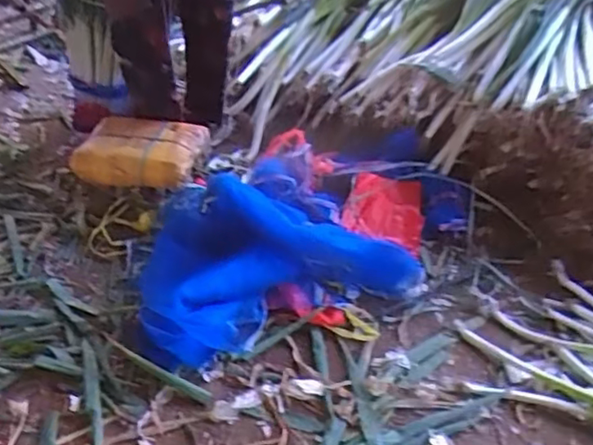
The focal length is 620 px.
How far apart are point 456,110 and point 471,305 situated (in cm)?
57.7

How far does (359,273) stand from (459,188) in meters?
0.409

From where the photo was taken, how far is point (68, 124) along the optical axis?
2065mm

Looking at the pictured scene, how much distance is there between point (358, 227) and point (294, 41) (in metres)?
0.727

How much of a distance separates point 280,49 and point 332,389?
4.175 ft

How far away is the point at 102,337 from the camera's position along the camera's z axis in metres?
1.350

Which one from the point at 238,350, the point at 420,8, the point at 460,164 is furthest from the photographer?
the point at 420,8

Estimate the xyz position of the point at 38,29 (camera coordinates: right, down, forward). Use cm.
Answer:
(-100.1, -74.4, 243.0)

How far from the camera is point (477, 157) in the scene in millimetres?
1730

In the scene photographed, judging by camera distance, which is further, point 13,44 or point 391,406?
point 13,44

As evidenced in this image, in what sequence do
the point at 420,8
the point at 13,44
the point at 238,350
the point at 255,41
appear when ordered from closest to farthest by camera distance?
the point at 238,350 → the point at 420,8 → the point at 255,41 → the point at 13,44

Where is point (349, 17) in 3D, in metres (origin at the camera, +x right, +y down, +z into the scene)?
(0.179, -0.706, 2.234)

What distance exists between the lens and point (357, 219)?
5.483ft

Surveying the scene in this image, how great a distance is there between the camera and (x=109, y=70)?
1799 millimetres

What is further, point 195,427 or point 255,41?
point 255,41

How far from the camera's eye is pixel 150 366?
50.37 inches

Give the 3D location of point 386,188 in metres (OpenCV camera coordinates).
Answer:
(0.248, -0.092, 1.752)

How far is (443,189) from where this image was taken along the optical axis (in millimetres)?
1767

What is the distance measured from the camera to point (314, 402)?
1270 mm

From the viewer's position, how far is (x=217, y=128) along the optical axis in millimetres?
2240

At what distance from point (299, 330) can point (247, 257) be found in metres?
0.211

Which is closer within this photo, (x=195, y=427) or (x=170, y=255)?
(x=195, y=427)

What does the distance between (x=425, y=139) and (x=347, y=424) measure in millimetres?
891
